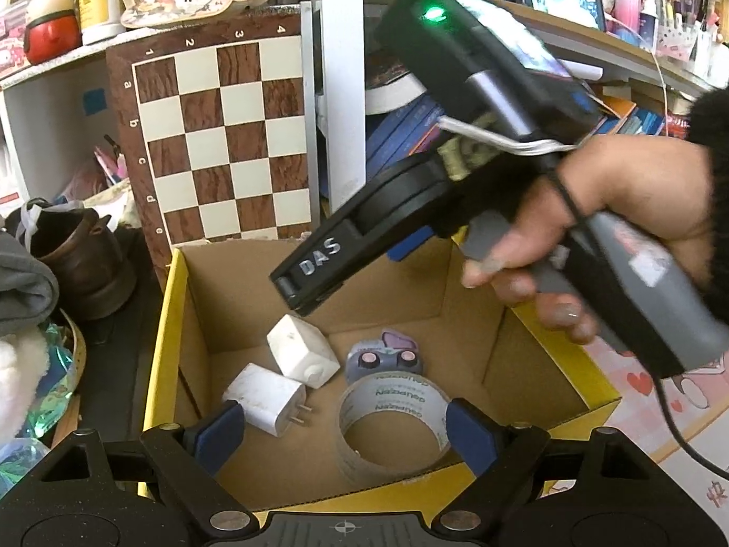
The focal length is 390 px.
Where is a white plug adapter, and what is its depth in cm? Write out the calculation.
Position in the image: (264, 404)
Edge pixels: (231, 382), (301, 416)
Apparent size = √((301 - 231)² + (416 - 382)²) = 78 px
True size ≈ 6.0 cm
Depth = focal length · true size / apparent size = 390 · 6.0 / 78 = 30.0 cm
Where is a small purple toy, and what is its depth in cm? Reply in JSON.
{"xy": [384, 359], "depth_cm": 29.5}
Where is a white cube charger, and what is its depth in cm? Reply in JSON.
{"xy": [301, 349], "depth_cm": 29.8}
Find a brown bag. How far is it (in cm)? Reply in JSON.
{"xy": [78, 262], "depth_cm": 28.0}
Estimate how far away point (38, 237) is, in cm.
27.9
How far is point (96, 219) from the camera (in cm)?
28.8
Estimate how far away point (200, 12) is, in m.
0.262
